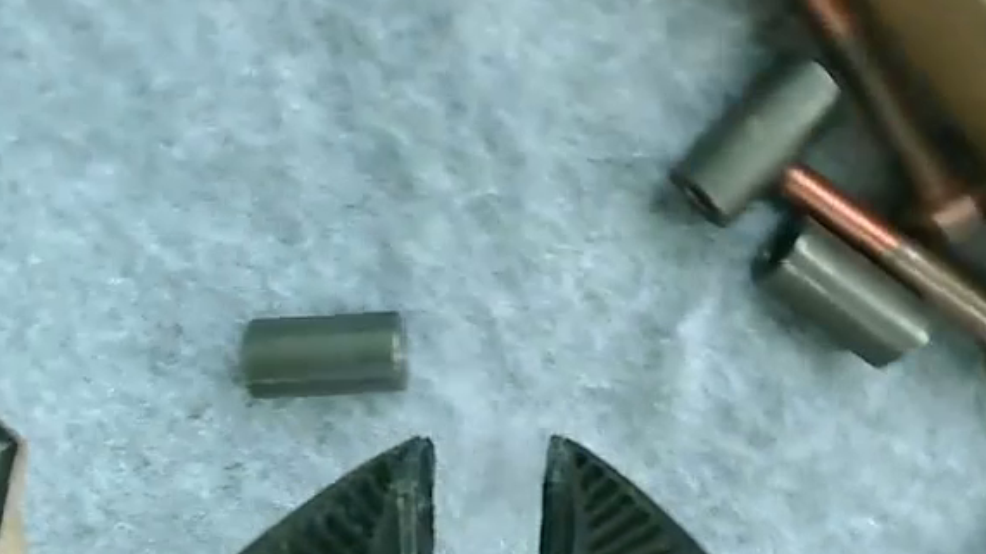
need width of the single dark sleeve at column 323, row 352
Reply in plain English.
Close to 1.7 centimeters.
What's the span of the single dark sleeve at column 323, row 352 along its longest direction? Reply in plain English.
About 3.7 centimeters, I think.
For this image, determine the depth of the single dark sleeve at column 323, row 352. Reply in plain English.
16.7 centimeters from the camera.
